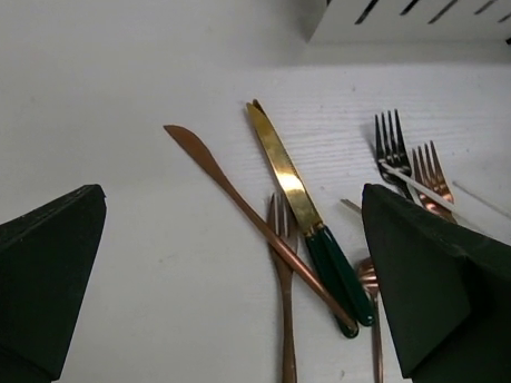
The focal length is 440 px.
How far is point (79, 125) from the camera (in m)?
0.35
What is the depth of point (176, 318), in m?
0.32
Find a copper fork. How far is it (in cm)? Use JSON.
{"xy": [282, 218], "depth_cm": 34.2}
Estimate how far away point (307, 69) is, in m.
0.37
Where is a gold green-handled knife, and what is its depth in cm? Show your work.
Location: (336, 273)
Opposite edges: (251, 122), (365, 325)
Span in pixels = sqrt((365 - 251)^2 + (325 - 122)^2) = 233 px
Physical span: about 17.8 cm
Depth = focal length * physical span / span in pixels = 440 * 17.8 / 233 = 33.6 cm
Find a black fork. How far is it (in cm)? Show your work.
Location: (391, 150)
Opposite edges: (376, 161), (406, 154)
Span in pixels = sqrt((406 - 376)^2 + (161 - 154)^2) = 31 px
Physical span: about 2.6 cm
Depth = focal length * physical span / span in pixels = 440 * 2.6 / 31 = 36.9 cm
